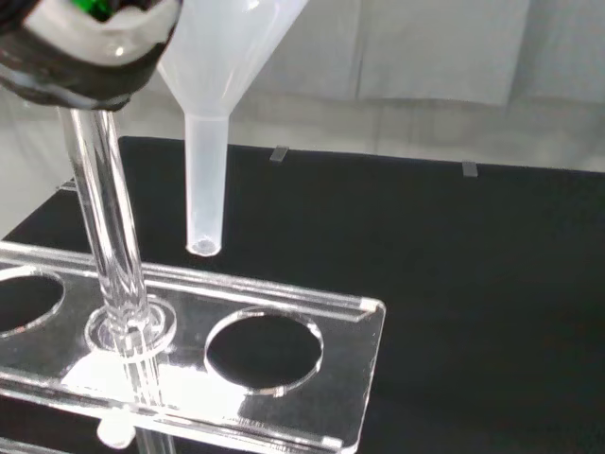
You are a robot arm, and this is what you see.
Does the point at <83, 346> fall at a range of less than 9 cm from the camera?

no

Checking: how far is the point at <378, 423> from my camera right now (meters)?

roughly 0.420 m

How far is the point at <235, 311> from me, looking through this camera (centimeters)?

roughly 23.2 cm

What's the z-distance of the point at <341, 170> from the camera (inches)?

roughly 29.9 in

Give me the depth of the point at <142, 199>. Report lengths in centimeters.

roughly 68.7 cm

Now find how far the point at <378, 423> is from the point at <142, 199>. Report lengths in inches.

roughly 15.9 in

